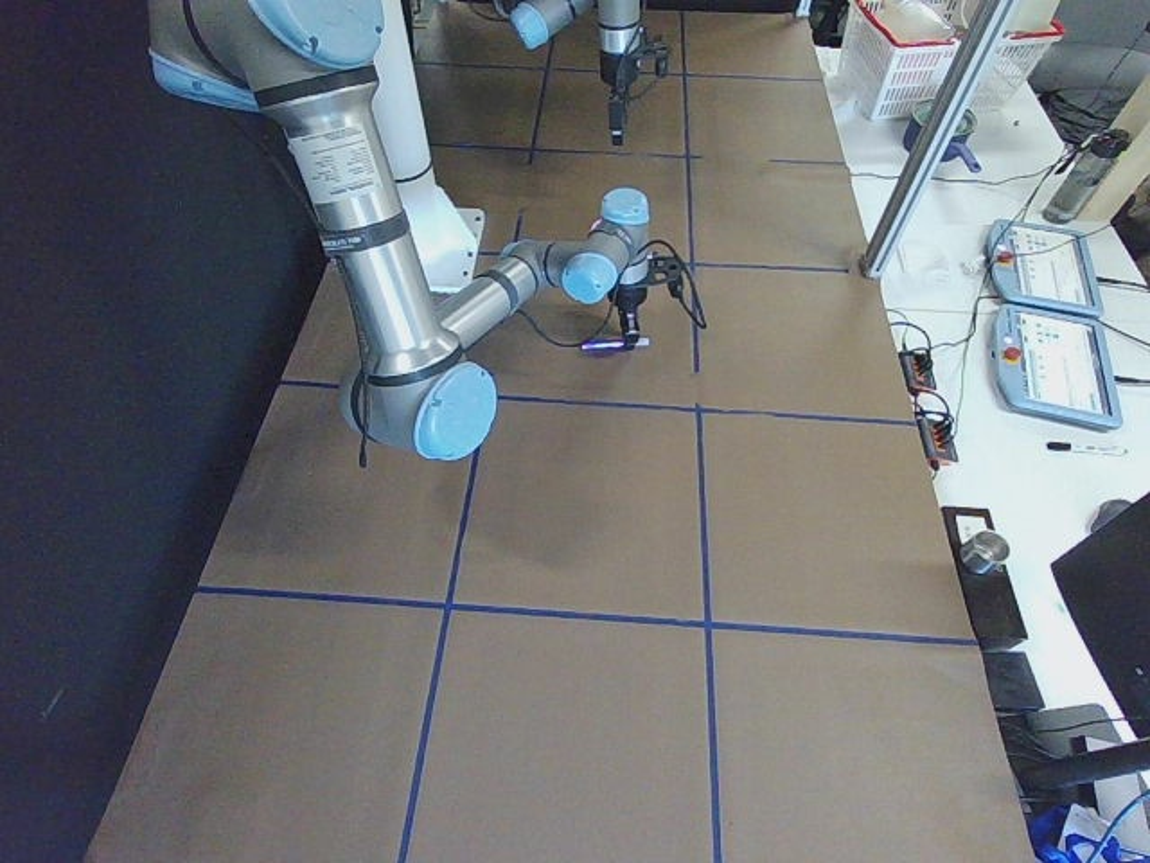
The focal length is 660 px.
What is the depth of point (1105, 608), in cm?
91.0
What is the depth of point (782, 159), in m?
1.694
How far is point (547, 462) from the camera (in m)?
1.167
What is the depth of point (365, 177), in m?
0.646
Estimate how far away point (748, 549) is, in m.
1.078
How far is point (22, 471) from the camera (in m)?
0.790
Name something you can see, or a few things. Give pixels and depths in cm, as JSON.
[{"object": "metal cup", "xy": [985, 551], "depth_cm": 109.1}, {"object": "aluminium frame post", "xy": [922, 175], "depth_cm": 122.4}, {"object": "white plastic basket", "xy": [897, 56], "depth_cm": 179.5}]
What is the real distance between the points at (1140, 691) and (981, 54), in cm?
95.3
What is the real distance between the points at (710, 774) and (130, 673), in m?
0.902
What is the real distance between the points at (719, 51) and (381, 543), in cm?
177.9
